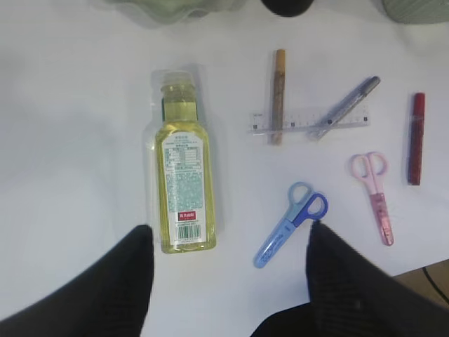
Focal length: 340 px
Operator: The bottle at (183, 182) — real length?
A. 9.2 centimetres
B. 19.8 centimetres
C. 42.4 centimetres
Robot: B
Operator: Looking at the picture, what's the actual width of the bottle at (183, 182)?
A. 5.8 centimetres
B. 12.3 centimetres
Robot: A
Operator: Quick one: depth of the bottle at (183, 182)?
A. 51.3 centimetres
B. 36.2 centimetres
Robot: B
